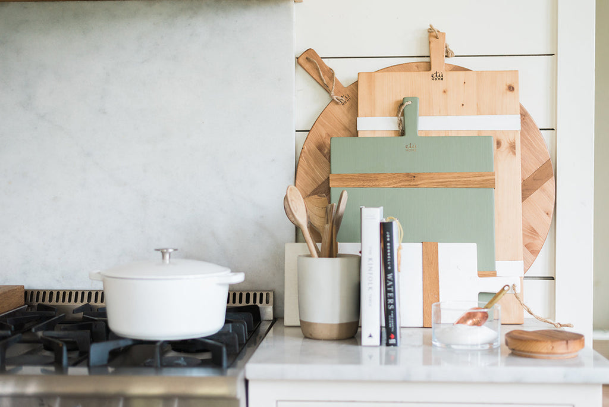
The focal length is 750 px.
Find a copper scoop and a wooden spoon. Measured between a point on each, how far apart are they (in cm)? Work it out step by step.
Copper scoop: at (481, 314), depth ≈ 150.9 cm
Wooden spoon: at (299, 215), depth ≈ 160.6 cm
Difference across the image ≈ 41.6 cm
Depth difference = 160.6 − 150.9 = 9.7 cm
Straight-line distance = √(difference across the image² + depth difference²) = √(41.6² + 9.7²) = 42.7 cm
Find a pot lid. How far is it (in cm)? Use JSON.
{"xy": [166, 269], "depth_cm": 141.0}
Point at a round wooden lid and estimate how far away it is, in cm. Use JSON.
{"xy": [544, 344], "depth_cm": 141.7}
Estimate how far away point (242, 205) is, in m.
1.824
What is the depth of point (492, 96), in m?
1.767
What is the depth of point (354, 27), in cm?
182.2
